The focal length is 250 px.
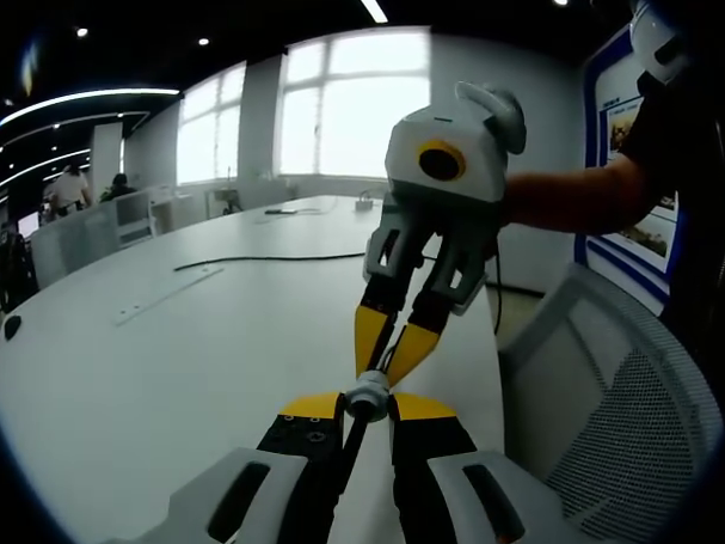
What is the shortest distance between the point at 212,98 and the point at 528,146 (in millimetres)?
4224

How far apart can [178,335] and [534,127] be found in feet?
8.817

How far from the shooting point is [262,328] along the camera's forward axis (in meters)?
0.340

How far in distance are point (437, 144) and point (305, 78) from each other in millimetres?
3121

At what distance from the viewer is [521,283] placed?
2.204 m

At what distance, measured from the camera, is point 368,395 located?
0.369ft

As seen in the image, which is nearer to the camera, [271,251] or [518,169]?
[271,251]

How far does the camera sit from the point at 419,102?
2.000 meters

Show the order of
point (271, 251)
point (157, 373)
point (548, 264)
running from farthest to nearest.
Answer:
point (548, 264)
point (271, 251)
point (157, 373)

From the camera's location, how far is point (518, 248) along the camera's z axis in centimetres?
210.5

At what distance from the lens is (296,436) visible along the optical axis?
0.067 meters

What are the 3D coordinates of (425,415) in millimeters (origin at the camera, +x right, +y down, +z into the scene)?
(24, 54, 82)

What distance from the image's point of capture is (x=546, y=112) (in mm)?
1526

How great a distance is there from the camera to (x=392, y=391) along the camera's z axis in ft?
0.815

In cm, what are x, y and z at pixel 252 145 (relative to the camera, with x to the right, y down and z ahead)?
(-136.4, -158.3, 266.0)

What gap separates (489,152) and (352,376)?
25.2cm

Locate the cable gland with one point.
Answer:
[367, 398]

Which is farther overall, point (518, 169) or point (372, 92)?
point (372, 92)
